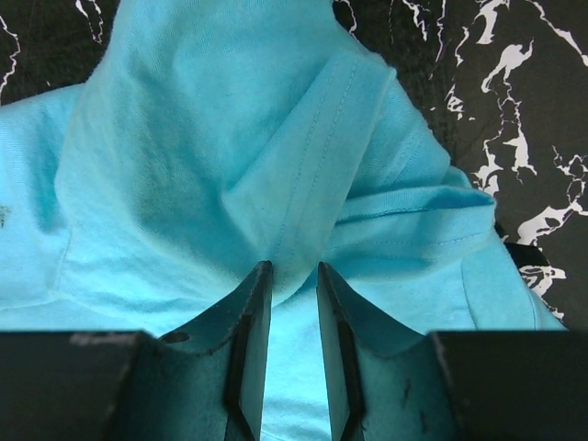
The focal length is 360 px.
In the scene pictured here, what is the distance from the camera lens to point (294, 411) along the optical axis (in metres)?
0.204

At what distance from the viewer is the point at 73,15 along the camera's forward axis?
0.443ft

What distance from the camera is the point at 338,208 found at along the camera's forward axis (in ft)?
0.460

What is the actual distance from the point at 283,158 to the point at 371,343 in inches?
3.28

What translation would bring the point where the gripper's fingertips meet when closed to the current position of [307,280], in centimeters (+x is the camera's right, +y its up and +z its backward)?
(0.6, -0.7, -1.8)

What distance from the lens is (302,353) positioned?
0.193 m

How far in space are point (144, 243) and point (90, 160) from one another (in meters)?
0.038

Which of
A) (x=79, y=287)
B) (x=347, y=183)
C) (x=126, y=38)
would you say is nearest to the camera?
(x=126, y=38)

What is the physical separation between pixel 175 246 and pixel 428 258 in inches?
4.06

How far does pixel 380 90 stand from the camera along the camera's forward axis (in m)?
0.122

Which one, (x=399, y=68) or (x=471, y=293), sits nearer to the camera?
(x=399, y=68)

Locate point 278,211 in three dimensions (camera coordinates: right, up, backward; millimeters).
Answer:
(-8, 5, -144)

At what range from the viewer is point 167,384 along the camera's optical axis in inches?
1.67

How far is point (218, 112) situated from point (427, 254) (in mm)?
98

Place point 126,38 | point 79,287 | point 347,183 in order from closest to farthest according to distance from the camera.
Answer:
point 126,38 < point 347,183 < point 79,287

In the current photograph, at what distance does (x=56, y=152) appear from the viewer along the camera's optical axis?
14.6 cm

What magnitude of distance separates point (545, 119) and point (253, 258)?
0.138m

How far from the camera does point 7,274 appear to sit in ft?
0.564

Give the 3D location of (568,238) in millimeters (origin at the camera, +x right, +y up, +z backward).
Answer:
(132, -7, -174)

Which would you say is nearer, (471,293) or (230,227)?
(230,227)

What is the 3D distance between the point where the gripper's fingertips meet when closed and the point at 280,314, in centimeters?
3.9

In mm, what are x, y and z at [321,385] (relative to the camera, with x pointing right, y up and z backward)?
(13, -90, -199)

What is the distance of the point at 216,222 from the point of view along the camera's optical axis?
15.1 cm

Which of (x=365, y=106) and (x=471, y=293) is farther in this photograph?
(x=471, y=293)

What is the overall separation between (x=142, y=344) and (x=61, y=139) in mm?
143

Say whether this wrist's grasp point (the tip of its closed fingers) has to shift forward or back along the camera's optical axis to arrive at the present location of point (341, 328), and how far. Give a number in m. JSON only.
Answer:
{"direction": "back", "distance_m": 0.067}

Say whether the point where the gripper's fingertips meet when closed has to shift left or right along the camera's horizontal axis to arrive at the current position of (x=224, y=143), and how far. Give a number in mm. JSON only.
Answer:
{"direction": "left", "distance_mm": 26}
